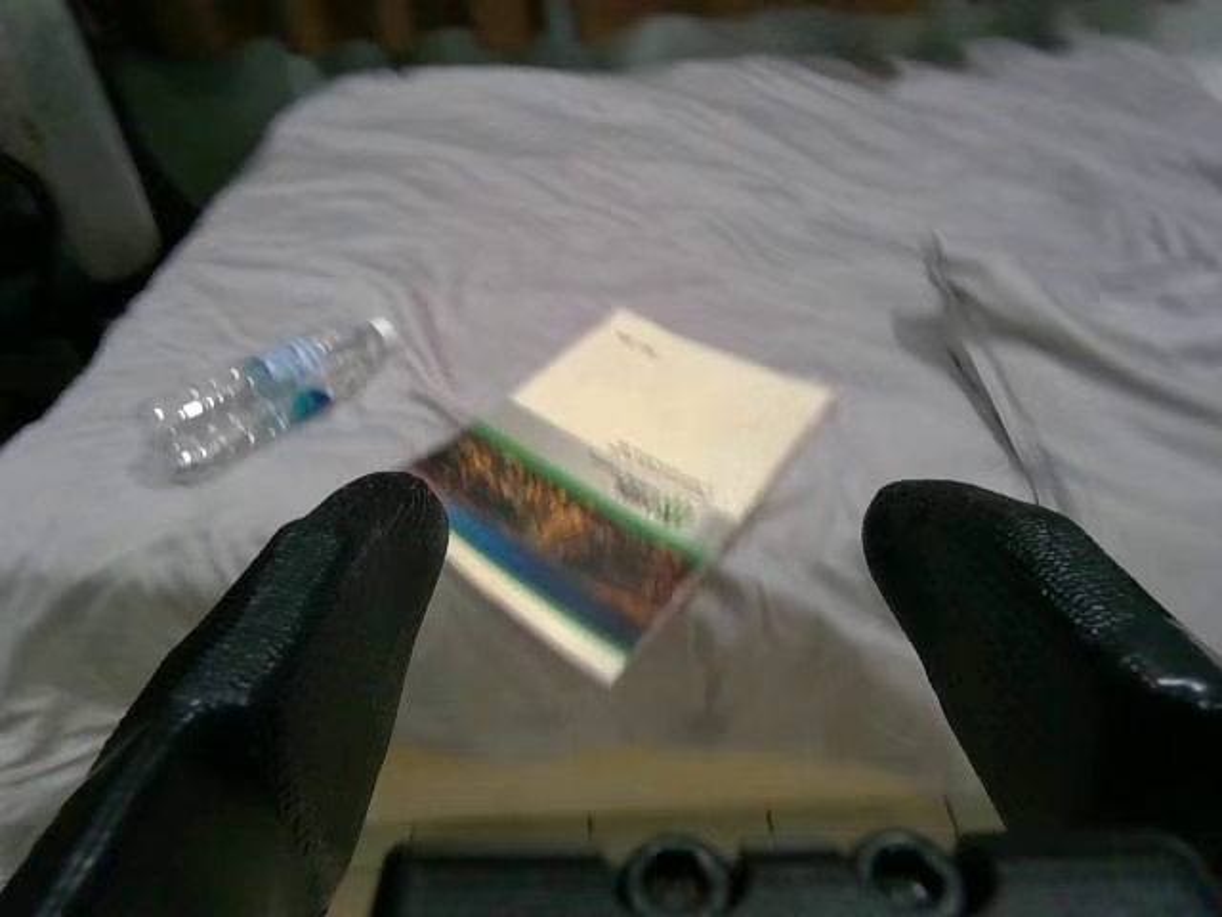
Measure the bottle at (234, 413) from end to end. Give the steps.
Actual size ≈ 20.2 cm
Edge pixels: (148, 452), (392, 344)
Size in the image = √((392 - 148)² + (452 - 344)²) = 267 px
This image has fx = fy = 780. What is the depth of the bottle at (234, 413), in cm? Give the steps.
Distance from the camera = focal length × actual size / size in the image = 780 × 20.2 / 267 = 59.0 cm
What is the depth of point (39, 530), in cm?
52.5
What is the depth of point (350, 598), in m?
0.071
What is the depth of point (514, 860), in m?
0.050
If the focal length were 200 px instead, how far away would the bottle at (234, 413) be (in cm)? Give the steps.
Distance from the camera = focal length × actual size / size in the image = 200 × 20.2 / 267 = 15.1 cm
